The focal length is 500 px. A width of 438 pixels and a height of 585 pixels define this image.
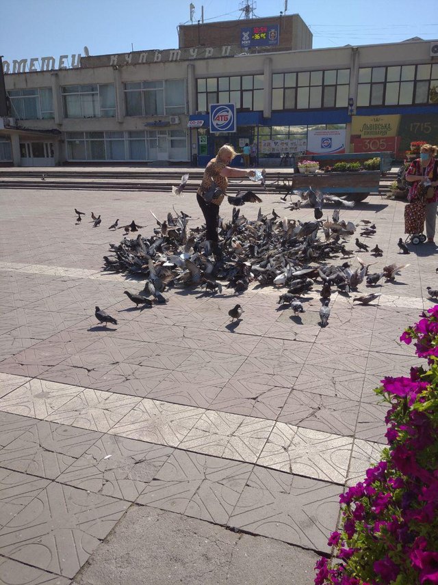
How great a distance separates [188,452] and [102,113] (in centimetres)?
4824

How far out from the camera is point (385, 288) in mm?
6660

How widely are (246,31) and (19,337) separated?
71928 millimetres

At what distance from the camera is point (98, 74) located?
150 ft

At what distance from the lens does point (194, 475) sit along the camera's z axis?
2920mm

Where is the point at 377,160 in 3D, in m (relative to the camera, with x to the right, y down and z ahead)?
(5.15, -4.31, 16.31)

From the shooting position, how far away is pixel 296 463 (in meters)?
3.02

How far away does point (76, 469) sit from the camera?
300 cm

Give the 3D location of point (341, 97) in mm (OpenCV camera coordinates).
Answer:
(9630, -15402, 39531)

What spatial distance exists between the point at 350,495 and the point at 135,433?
1885mm

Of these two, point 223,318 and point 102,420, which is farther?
point 223,318

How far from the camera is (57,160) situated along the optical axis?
4788 cm

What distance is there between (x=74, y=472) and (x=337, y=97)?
136ft

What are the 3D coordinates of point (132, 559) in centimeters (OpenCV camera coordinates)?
(-41, 126, 236)

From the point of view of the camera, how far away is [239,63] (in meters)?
41.1

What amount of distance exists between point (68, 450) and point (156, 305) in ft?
10.2

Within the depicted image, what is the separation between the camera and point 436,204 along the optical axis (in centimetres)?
926

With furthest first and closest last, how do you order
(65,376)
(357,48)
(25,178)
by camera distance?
(357,48) → (25,178) → (65,376)

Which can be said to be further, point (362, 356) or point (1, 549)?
point (362, 356)

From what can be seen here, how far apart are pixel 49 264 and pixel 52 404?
508 cm

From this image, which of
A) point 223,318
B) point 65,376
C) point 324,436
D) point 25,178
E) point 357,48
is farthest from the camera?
point 357,48

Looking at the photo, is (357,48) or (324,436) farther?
(357,48)

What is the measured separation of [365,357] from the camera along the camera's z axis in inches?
176
